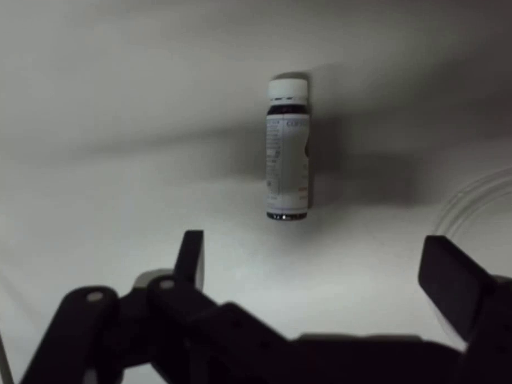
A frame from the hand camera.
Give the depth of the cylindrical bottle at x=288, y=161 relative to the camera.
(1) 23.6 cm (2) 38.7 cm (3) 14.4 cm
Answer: (1) 23.6 cm
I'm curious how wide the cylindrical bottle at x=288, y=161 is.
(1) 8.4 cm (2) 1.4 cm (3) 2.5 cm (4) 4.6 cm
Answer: (3) 2.5 cm
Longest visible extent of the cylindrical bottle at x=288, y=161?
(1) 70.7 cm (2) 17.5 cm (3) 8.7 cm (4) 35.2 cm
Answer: (3) 8.7 cm
